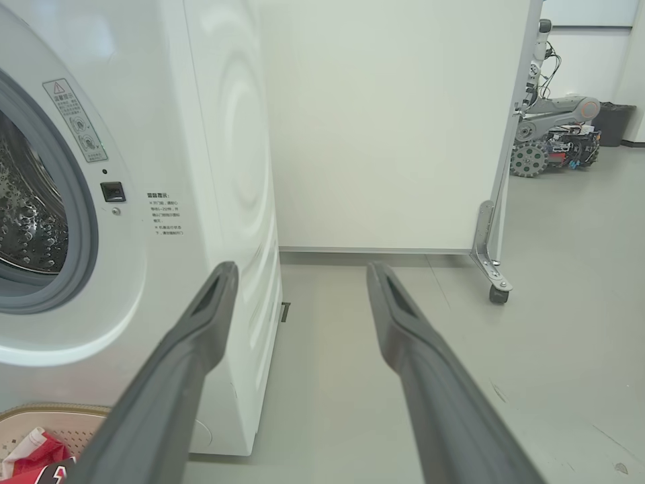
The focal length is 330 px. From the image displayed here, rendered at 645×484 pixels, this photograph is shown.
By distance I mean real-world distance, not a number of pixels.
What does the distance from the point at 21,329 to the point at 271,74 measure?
75.5 centimetres

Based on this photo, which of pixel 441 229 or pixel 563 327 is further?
pixel 441 229

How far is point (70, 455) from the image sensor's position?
18.07 inches

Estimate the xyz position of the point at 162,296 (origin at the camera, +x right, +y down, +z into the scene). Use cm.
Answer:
(-18.4, 6.1, 35.5)

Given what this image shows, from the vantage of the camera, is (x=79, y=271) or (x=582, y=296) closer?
(x=79, y=271)

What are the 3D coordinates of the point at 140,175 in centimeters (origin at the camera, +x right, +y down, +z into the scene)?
(-17.3, -6.3, 29.7)

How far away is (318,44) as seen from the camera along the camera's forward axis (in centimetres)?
82.3

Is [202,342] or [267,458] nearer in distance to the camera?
[202,342]

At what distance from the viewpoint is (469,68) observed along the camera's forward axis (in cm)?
84.8

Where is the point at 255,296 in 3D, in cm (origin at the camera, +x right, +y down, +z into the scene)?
(-12.0, 9.3, 56.0)

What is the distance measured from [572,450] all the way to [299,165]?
0.847 m

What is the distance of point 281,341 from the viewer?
793 mm

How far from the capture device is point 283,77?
0.850 m

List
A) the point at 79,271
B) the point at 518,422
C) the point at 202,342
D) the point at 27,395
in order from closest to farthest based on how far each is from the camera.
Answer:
the point at 202,342 → the point at 79,271 → the point at 27,395 → the point at 518,422

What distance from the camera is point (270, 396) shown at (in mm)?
644

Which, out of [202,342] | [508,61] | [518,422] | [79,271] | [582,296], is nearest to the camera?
[202,342]

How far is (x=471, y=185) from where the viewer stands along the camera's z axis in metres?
0.977

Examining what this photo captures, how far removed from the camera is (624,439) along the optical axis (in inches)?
22.79

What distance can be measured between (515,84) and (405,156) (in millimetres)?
297

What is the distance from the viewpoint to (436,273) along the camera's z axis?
1082 mm

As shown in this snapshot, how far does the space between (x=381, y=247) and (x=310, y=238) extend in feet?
0.734

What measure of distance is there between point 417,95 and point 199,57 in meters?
0.683

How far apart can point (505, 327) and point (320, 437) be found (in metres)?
0.556
